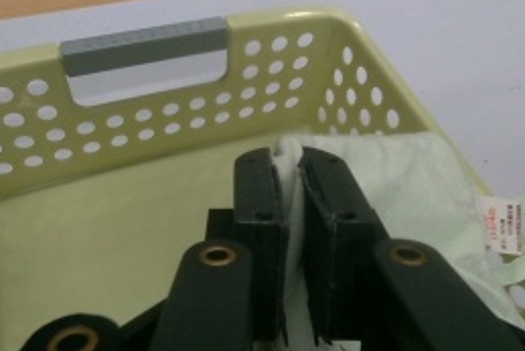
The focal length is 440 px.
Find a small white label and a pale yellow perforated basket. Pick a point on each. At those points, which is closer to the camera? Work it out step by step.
Small white label: pixel (499, 209), depth ≈ 14.0 cm
Pale yellow perforated basket: pixel (49, 195), depth ≈ 24.2 cm
Compare the depths: 14.0 < 24.2
Answer: small white label
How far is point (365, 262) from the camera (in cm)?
7.7
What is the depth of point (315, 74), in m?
0.25
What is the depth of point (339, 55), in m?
0.24
